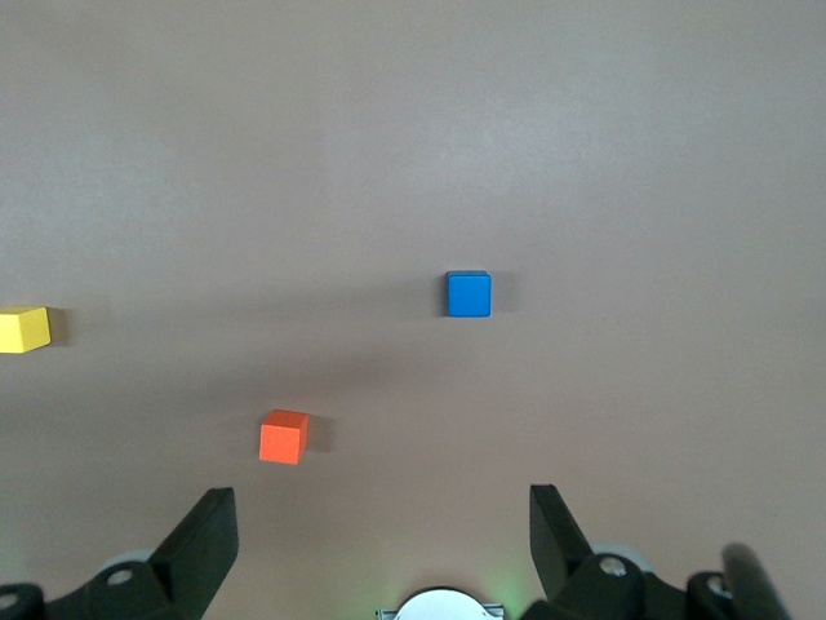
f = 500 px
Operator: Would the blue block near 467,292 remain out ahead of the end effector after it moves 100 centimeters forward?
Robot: no
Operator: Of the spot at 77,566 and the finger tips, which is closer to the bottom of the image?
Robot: the spot at 77,566
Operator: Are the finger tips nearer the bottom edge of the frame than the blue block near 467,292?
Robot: yes
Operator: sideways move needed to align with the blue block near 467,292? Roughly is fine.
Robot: 8 centimeters right
